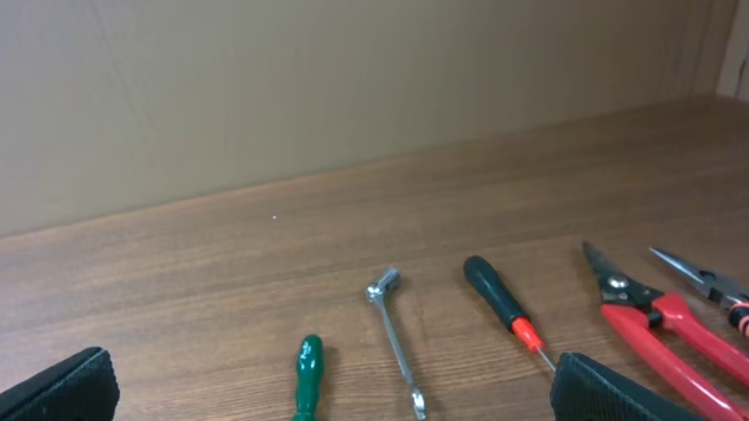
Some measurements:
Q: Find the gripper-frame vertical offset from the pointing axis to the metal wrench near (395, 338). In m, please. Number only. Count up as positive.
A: -0.146
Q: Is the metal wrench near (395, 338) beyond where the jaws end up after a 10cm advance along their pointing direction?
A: Yes
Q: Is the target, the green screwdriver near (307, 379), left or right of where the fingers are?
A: left
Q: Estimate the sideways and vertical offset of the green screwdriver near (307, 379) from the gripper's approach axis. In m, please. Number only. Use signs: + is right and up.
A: -0.019, -0.156
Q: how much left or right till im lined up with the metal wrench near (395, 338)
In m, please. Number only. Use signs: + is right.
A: 0.042
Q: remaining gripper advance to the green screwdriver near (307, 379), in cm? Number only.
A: 15.2
